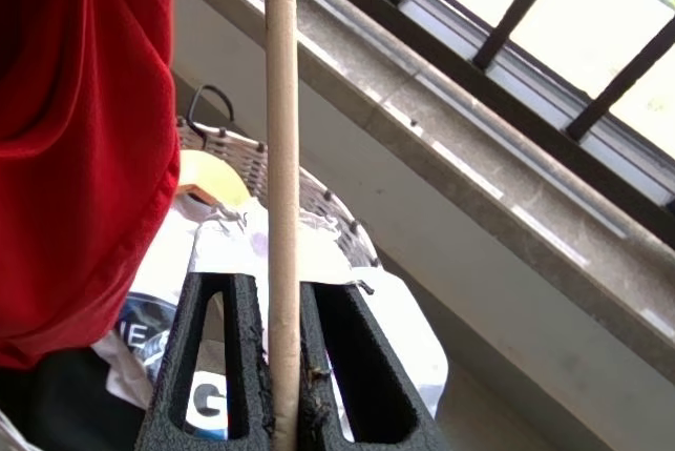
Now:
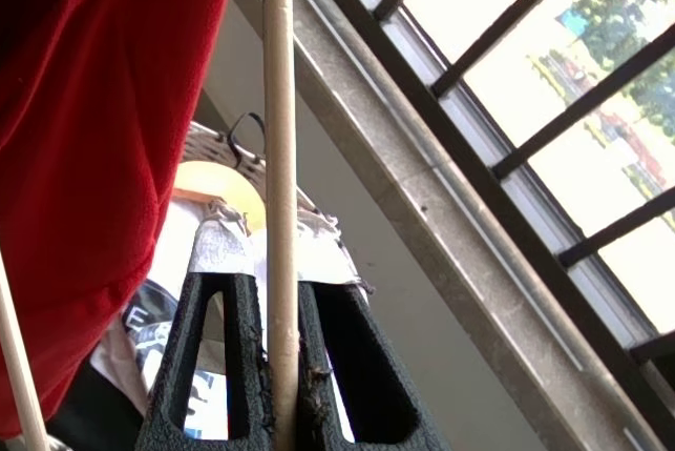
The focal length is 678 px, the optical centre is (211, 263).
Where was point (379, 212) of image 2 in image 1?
[370, 139]
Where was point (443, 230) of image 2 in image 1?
[440, 139]
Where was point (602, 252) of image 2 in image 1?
[613, 110]
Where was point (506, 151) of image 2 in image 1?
[484, 36]
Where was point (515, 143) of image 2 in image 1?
[492, 23]
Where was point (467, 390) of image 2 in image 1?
[511, 290]
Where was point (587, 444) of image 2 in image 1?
[646, 313]
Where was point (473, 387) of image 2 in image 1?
[516, 286]
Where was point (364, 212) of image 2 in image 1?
[357, 142]
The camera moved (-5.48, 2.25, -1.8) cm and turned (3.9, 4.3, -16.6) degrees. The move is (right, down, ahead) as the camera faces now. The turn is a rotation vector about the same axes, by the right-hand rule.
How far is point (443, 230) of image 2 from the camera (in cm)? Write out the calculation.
Match in image 1: (440, 139)
Lens distortion: small
Without the rotation = (440, 139) rotated by (-3.9, -4.3, 16.6) degrees = (402, 249)
Disparity in x = 402 - 443 = -41 px
Pixels from centre = 402 - 211 = 191 px
Depth = (focal length * move right - pixels from centre * move ahead) / disparity = (678 * (-5.48) - 191 * (-1.8)) / (-41) = (-3715.44 - (-343.8)) / (-41) = -3371.64 / (-41) = 82.2 cm
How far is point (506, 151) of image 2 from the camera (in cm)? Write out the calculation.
Match in image 1: (484, 36)
Lens distortion: small
Without the rotation = (484, 36) rotated by (-3.9, -4.3, 16.6) degrees = (467, 167)
Disparity in x = 467 - 506 = -39 px
Pixels from centre = 467 - 211 = 256 px
Depth = (focal length * move right - pixels from centre * move ahead) / disparity = (678 * (-5.48) - 256 * (-1.8)) / (-39) = (-3715.44 - (-460.8)) / (-39) = -3254.64 / (-39) = 83.5 cm
